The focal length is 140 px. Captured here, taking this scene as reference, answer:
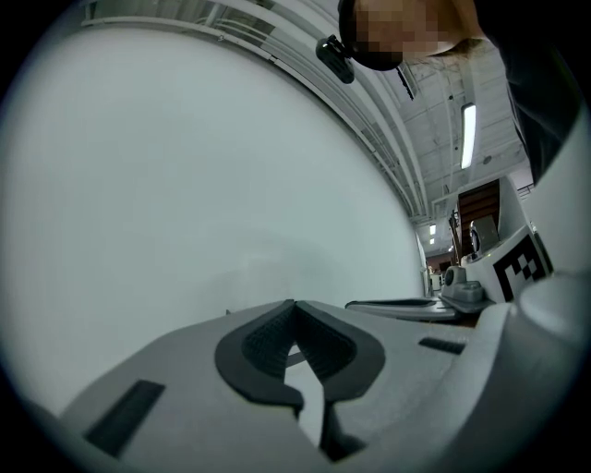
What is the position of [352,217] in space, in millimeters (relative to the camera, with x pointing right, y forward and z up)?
(273, 637, 90)

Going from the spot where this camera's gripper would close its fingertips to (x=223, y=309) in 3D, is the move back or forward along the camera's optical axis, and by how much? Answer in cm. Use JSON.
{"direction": "forward", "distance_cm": 11.2}

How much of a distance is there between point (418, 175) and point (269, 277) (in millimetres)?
2570

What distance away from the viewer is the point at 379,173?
5.009 feet

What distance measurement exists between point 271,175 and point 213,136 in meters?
0.185

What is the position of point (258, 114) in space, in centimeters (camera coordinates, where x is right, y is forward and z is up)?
(-13.5, 40.2, 44.6)

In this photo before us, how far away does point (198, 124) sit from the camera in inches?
10.05

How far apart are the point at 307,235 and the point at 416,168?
2.234 m

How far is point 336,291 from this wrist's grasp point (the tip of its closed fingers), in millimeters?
378

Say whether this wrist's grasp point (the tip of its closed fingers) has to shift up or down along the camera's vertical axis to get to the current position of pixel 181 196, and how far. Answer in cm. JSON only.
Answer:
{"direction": "up", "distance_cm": 13.0}

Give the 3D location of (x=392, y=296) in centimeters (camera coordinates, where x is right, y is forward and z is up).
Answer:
(70.2, 83.7, -43.0)

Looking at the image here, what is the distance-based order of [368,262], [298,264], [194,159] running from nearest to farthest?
[194,159] < [298,264] < [368,262]

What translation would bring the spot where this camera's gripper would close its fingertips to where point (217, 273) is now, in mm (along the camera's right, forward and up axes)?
(-151, 123, -16)

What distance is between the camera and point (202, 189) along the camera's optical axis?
24.5cm

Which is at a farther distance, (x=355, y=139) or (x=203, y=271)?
(x=355, y=139)

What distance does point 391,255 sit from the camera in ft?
3.182

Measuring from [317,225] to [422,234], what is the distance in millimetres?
4876

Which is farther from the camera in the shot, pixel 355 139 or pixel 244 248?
pixel 355 139

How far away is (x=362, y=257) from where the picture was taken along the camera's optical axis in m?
0.615

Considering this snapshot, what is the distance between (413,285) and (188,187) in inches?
93.11

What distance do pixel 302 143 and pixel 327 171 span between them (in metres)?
0.165

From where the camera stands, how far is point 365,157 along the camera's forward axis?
1.269 metres

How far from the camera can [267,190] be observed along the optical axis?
1.152 ft

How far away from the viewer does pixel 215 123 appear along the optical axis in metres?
0.289

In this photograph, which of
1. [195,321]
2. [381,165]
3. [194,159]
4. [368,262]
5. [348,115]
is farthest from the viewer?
[381,165]

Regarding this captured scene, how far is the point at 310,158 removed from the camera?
53.5cm
